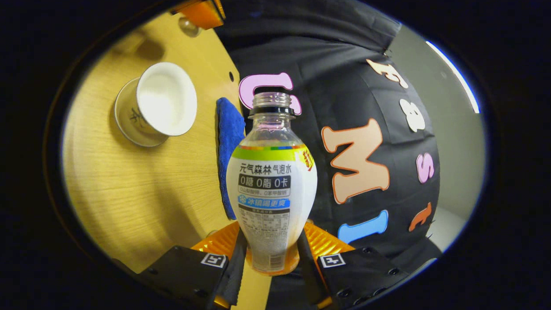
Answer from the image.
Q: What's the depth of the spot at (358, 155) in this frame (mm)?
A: 570 mm
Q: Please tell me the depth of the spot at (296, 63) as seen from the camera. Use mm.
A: 679 mm
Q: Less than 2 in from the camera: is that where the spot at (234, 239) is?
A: No
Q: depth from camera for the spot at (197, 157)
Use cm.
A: 22.4 cm
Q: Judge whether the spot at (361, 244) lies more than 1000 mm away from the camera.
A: No
